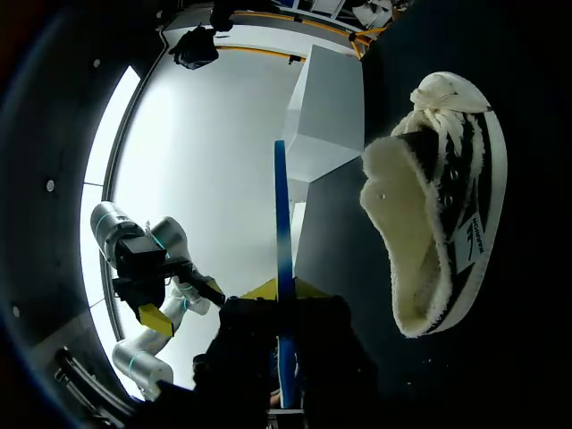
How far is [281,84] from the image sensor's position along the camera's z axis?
1465 millimetres

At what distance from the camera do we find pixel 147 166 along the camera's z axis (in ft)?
4.428

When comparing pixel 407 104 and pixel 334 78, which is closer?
pixel 407 104

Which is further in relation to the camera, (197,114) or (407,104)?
(197,114)

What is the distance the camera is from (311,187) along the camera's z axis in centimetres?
68.0

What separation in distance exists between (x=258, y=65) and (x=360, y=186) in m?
1.808

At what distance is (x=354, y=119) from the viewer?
34.2 centimetres

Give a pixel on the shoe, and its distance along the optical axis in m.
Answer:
(447,206), 0.076 m

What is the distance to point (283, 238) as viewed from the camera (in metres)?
0.111

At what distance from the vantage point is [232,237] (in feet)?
4.889

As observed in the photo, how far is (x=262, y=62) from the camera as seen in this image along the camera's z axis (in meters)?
1.418

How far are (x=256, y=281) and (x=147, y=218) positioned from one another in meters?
1.140

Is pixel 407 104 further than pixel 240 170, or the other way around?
pixel 240 170

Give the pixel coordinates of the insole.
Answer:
[281,223]

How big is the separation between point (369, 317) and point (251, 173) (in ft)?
4.638

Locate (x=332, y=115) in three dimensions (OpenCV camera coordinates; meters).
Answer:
(0.089, -0.192, 0.331)

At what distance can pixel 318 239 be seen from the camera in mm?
526

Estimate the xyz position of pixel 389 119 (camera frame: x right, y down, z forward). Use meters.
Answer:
(0.176, -0.161, 0.262)

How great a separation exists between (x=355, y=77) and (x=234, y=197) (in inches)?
51.10
